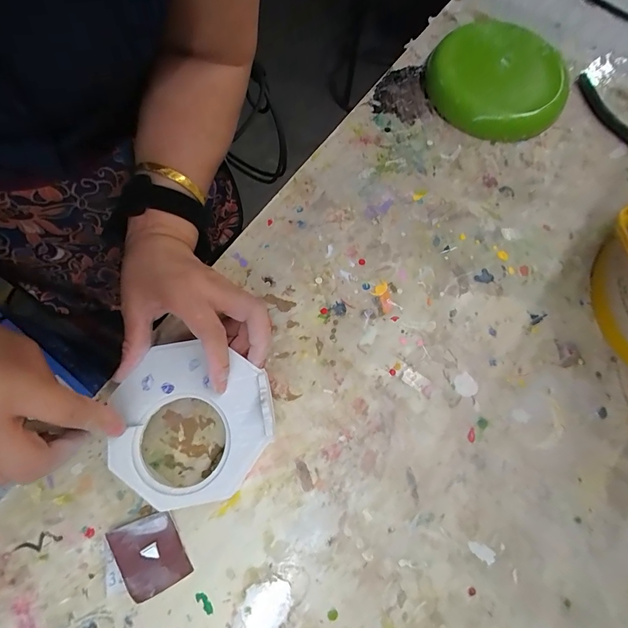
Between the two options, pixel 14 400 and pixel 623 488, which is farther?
pixel 623 488

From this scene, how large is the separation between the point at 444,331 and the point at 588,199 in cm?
21.0

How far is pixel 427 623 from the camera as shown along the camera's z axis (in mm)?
266

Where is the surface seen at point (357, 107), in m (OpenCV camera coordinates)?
(0.047, -0.222, 0.393)

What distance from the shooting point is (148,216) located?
0.987 feet

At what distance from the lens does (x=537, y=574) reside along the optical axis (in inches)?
10.85

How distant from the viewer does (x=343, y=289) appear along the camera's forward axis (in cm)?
33.8

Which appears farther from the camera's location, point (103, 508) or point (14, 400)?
point (103, 508)

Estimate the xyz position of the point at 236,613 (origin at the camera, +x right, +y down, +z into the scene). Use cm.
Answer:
(-5.6, 21.5, 26.3)

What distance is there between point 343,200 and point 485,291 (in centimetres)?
16.1

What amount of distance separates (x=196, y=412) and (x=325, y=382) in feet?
0.362

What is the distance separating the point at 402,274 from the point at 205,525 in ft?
0.873

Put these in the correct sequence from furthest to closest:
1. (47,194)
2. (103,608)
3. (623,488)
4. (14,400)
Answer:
(47,194)
(623,488)
(103,608)
(14,400)

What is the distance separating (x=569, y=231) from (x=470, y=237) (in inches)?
4.11

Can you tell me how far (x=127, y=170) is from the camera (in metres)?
0.369

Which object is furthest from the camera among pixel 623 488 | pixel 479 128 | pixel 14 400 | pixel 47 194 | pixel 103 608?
pixel 479 128

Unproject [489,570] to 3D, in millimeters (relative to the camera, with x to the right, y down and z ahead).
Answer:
(132, 193, 276)

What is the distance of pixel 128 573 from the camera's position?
0.852ft

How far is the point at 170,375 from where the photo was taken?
0.276m

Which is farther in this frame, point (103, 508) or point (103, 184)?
point (103, 184)

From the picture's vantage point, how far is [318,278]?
0.342 m

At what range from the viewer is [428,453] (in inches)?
11.91

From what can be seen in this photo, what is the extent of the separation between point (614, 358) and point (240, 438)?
0.330 meters
